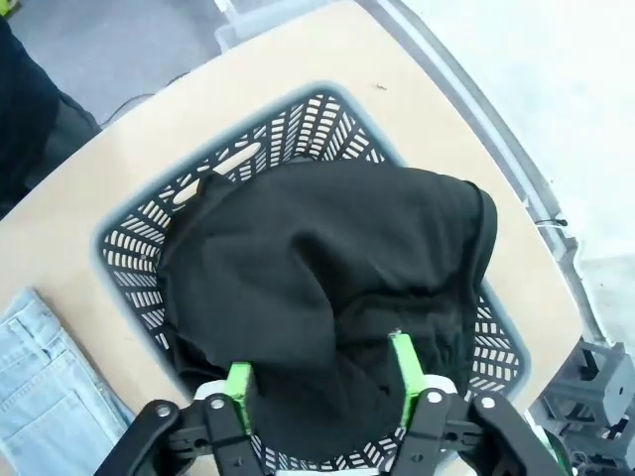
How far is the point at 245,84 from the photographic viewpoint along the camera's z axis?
0.378 m

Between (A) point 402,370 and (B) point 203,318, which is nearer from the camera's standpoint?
(A) point 402,370

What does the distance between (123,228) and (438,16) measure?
1707 mm

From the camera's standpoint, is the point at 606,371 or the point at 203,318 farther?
the point at 606,371

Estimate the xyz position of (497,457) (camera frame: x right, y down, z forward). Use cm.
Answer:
(4.8, 5.8, 7.4)

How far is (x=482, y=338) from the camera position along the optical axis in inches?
11.82

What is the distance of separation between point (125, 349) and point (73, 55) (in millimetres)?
1594

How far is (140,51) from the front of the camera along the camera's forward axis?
1.268 metres

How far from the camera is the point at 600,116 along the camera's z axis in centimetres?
98.8

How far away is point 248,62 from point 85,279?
30.3cm

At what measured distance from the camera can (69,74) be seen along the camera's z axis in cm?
120.0

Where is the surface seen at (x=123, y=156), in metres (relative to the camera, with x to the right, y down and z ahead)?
(-0.208, -0.090, 0.343)

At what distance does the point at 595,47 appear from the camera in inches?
32.83

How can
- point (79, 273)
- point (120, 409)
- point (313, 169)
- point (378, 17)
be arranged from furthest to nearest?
point (378, 17) → point (79, 273) → point (120, 409) → point (313, 169)

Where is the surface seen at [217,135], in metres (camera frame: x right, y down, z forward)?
(-0.068, -0.072, 0.237)

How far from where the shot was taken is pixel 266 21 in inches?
49.38

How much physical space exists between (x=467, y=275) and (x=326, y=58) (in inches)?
12.40

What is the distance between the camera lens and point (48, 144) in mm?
427

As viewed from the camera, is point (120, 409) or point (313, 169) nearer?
point (313, 169)

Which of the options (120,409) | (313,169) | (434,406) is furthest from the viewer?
(120,409)

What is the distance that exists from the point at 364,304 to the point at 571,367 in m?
1.761

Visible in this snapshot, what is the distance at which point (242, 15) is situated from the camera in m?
1.207

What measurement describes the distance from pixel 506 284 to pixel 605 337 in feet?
5.539
